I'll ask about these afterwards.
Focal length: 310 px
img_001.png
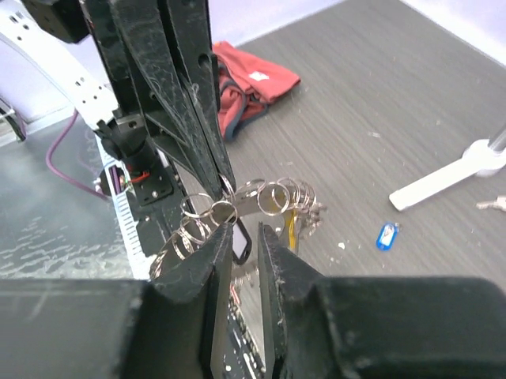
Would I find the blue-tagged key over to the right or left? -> right
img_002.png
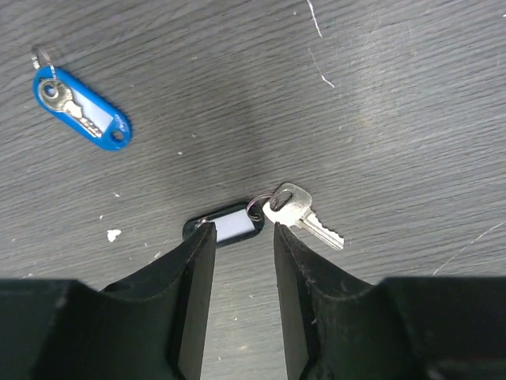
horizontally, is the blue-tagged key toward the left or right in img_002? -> left
